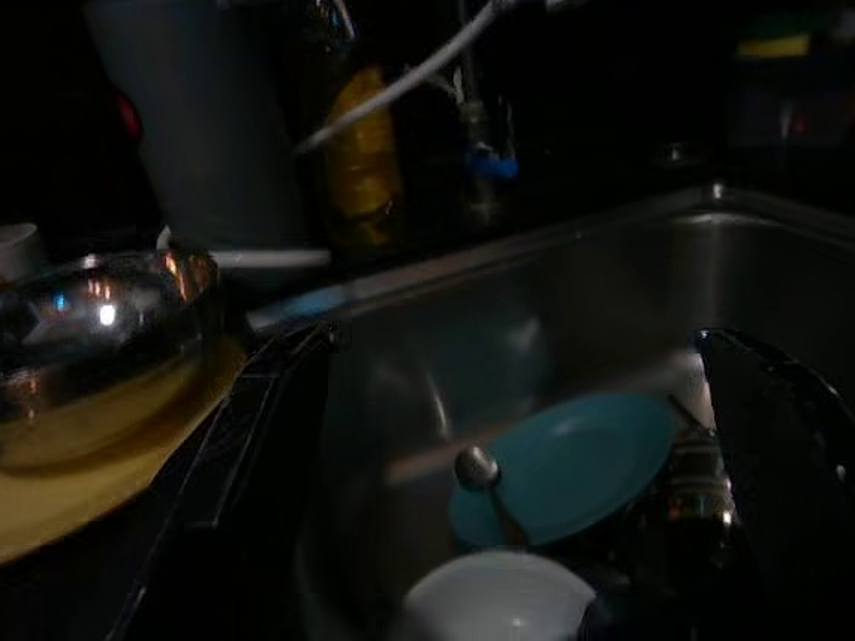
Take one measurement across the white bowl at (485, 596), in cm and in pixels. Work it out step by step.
Physical size ≈ 12.6 cm
Opposite edges: (406, 596), (593, 596)
Size in the image = 593 − 406 = 187 px
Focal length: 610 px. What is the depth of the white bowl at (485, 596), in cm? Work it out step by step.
Depth = focal length × physical size ÷ size in the image = 610 × 12.6 ÷ 187 = 41.1 cm
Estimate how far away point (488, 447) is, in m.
0.604
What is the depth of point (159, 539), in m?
0.061
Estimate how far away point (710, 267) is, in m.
0.638
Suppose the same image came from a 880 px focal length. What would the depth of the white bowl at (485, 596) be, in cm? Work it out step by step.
Depth = focal length × physical size ÷ size in the image = 880 × 12.6 ÷ 187 = 59.3 cm
